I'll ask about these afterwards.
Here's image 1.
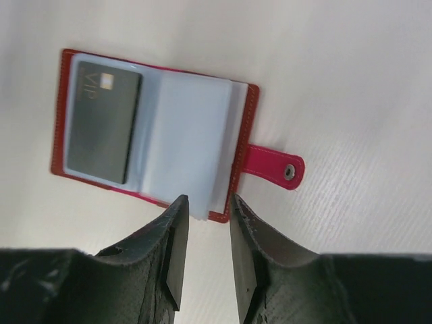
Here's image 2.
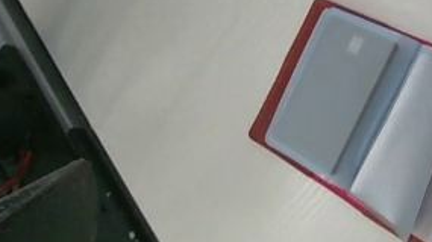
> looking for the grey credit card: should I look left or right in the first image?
Left.
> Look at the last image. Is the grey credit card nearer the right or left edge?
Right.
